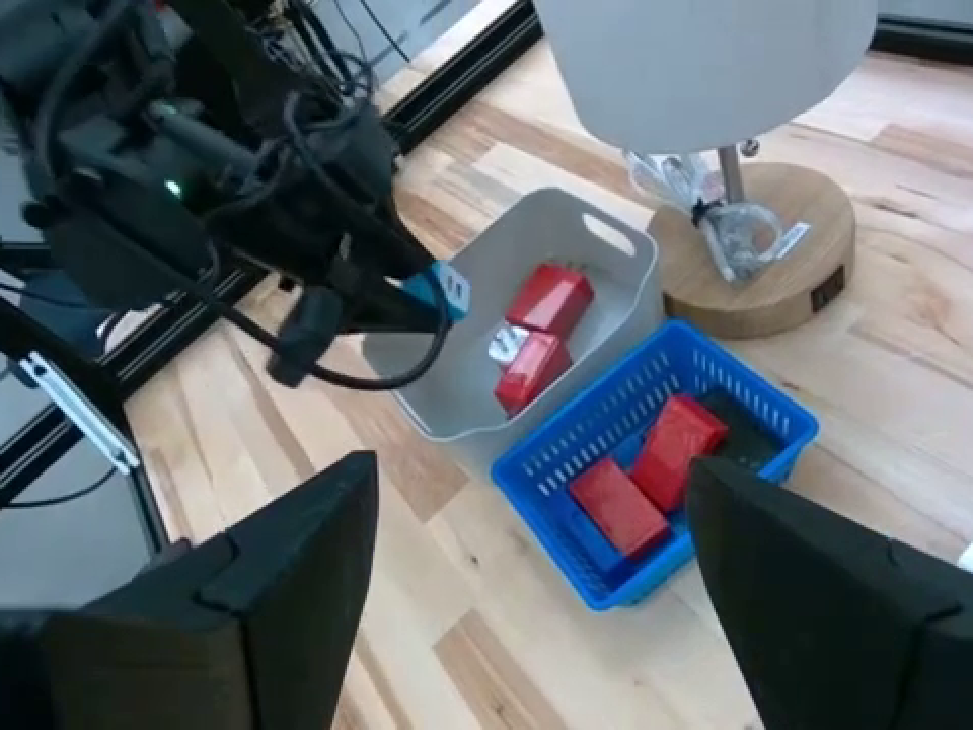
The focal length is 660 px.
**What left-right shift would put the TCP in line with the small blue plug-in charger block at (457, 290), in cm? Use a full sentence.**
Lining my fingers up with the small blue plug-in charger block at (457, 290) takes a sideways move of 2.2 centimetres left.

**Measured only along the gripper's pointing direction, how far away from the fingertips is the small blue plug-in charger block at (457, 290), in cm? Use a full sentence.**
Along where the gripper points, the separation between its tips and the small blue plug-in charger block at (457, 290) is 32.6 centimetres.

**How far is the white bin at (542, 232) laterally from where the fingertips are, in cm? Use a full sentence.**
The side-to-side move that centers the gripper on the white bin at (542, 232) is 4.4 centimetres right.

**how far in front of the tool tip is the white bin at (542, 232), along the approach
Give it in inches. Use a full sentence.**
The approach-axis offset between the TCP and the white bin at (542, 232) is 17.1 inches.

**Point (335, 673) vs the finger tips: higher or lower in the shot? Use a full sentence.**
Point (335, 673) is lower in the shot.

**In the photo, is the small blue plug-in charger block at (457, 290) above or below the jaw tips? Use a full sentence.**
The small blue plug-in charger block at (457, 290) appears above the jaw tips in the photo.

